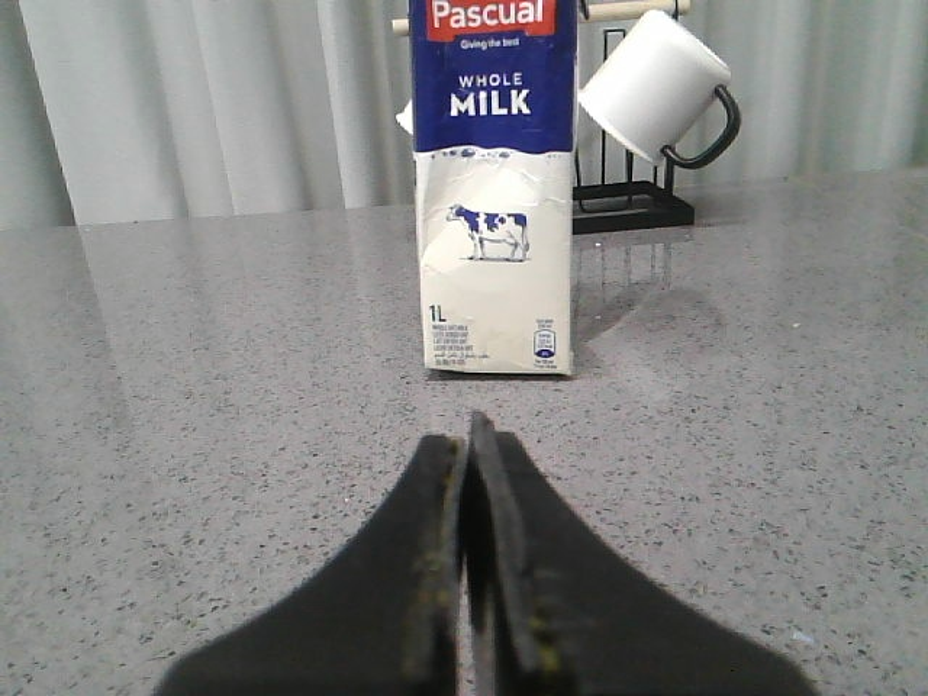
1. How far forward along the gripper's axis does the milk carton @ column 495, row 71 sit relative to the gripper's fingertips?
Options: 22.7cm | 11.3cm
22.7cm
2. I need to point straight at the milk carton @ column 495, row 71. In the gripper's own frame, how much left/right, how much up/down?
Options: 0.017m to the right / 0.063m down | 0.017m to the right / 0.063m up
0.017m to the right / 0.063m up
